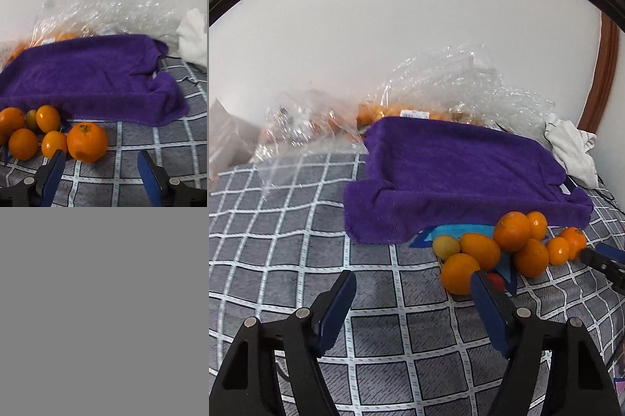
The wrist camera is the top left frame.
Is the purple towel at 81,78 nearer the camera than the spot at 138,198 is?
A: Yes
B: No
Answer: B
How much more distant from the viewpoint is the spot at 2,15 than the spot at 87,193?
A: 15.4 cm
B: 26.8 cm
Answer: B
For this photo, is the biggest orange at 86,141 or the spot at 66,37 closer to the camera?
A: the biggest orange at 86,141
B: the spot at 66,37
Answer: A
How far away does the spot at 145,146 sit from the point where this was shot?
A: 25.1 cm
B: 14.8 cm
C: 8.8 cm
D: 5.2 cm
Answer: B
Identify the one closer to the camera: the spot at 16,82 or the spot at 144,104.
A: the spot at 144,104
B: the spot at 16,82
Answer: A
